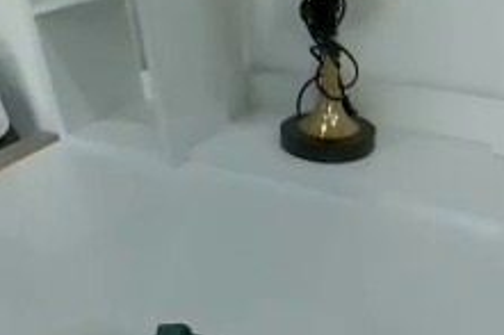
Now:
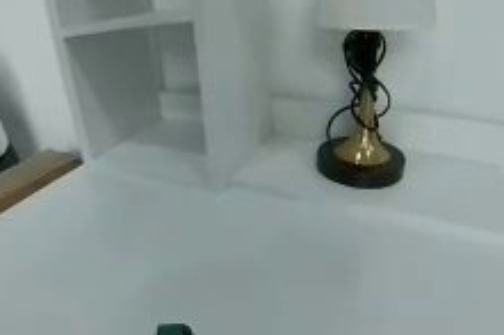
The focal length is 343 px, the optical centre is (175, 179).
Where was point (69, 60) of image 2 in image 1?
[39, 38]
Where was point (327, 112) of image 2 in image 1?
[297, 85]
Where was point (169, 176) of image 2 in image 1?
[131, 150]
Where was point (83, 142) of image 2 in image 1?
[58, 119]
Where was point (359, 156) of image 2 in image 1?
[324, 128]
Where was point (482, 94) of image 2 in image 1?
[469, 63]
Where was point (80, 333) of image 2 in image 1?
[2, 292]
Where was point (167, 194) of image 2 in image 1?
[125, 168]
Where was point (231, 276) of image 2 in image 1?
[157, 246]
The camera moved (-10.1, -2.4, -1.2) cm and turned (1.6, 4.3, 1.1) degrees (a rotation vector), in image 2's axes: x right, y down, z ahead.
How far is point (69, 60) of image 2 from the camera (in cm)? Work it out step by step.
Same point in image 1: (39, 38)
Lens distortion: too large to triangulate
Depth by eye: about 54.8 cm
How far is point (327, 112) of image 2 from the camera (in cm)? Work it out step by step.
Same point in image 1: (297, 85)
Lens distortion: too large to triangulate
Depth by eye: about 57.4 cm
